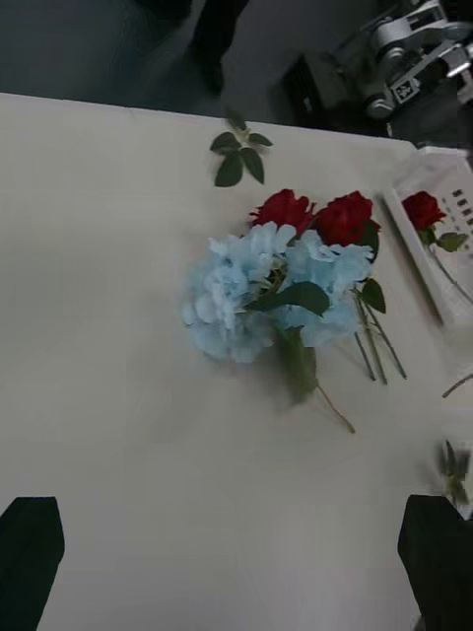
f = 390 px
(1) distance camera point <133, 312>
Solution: 0.385 metres
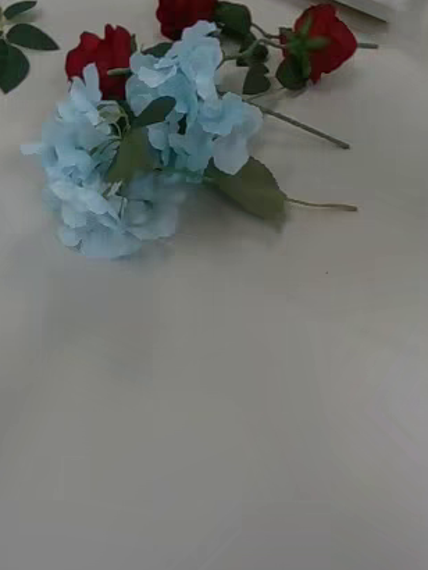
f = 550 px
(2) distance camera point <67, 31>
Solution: 0.619 metres
